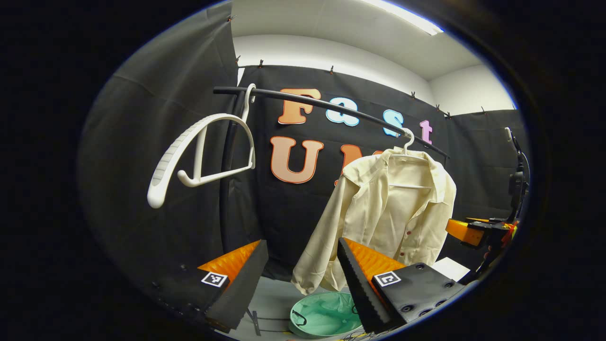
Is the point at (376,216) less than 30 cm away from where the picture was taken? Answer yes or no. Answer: No.
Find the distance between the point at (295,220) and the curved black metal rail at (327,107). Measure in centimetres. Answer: Roughly 92.7 cm.
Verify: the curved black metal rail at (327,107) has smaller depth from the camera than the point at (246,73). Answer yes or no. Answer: Yes.
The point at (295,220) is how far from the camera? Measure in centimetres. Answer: Roughly 103.6 cm.
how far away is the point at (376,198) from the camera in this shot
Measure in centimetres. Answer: Roughly 39.9 cm.
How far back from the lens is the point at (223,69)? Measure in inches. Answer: Roughly 23.7 in.
